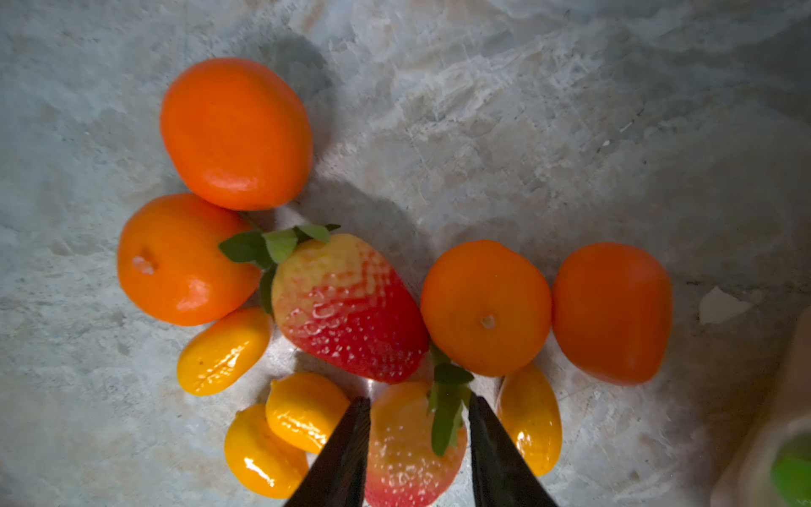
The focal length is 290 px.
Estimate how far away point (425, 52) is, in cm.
10.3
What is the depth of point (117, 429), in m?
0.13
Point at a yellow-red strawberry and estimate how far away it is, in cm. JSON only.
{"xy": [344, 307], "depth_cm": 8.7}
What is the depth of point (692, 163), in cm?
10.7
